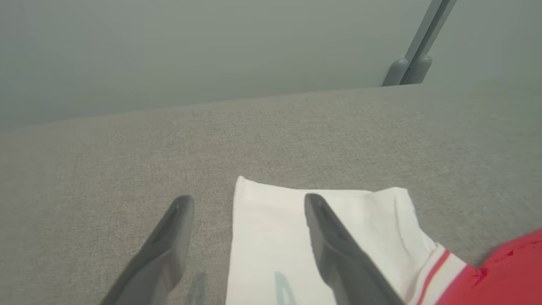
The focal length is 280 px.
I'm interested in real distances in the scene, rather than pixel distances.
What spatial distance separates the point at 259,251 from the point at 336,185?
82mm

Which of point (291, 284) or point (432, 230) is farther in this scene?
point (432, 230)

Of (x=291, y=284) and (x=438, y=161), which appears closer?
(x=291, y=284)

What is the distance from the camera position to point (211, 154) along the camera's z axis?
21.8cm

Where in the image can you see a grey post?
(430, 27)

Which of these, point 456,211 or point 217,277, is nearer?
point 217,277

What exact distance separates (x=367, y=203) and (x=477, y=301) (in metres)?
0.082

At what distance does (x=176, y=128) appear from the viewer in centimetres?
23.5

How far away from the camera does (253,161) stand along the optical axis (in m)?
0.219

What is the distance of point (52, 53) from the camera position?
37.6 cm

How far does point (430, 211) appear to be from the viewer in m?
0.208

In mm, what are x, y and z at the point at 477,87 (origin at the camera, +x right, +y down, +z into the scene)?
(261, -81, 370)

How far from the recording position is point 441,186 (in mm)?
229

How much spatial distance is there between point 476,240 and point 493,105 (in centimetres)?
21.9

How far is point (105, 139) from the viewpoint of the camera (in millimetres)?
215

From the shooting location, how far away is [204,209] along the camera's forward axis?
18.1 cm

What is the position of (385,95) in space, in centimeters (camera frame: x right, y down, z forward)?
(12.4, -6.1, 31.9)

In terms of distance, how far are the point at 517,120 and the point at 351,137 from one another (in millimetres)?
223
